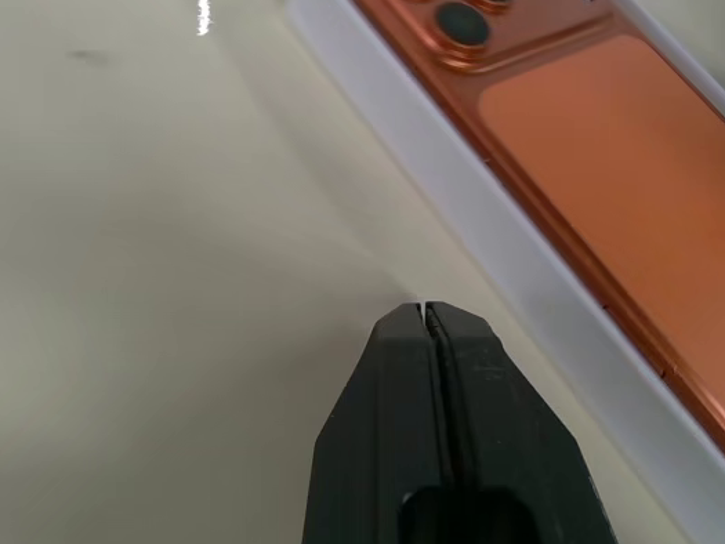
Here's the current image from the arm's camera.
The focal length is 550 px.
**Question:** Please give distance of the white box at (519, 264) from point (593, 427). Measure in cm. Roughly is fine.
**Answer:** Approximately 4 cm.

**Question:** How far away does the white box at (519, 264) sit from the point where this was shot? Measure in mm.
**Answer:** Approximately 113 mm.

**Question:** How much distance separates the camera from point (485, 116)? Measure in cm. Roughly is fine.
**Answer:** Approximately 11 cm.

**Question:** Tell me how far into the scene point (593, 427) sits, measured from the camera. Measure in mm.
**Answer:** Approximately 110 mm.

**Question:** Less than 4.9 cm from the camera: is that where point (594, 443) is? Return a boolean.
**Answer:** False

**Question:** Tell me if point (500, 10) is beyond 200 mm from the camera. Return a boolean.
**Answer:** False

